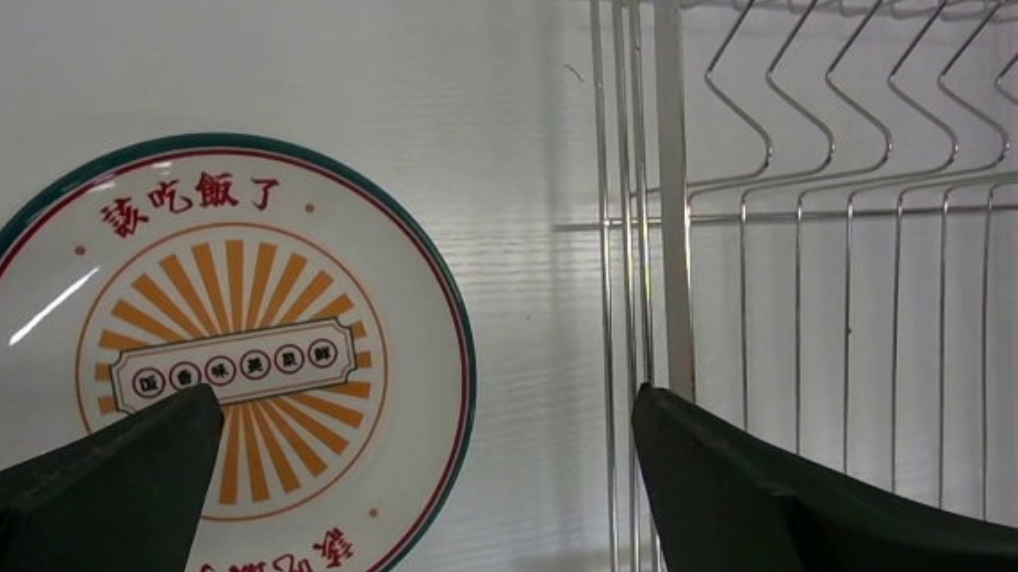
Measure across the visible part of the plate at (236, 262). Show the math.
Real span: about 19.9 cm
Opposite edges: (13, 219), (428, 524)
Span in the image = sqrt((428 - 13)^2 + (524 - 219)^2) = 515 px
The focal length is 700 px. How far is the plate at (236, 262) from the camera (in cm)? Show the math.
Distance = focal length * real span / span in the image = 700 * 19.9 / 515 = 27.0 cm
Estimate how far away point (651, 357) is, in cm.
34.1
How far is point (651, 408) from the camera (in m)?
0.13
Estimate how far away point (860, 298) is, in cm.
37.2
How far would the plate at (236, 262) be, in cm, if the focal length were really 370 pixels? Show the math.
Distance = focal length * real span / span in the image = 370 * 19.9 / 515 = 14.3 cm
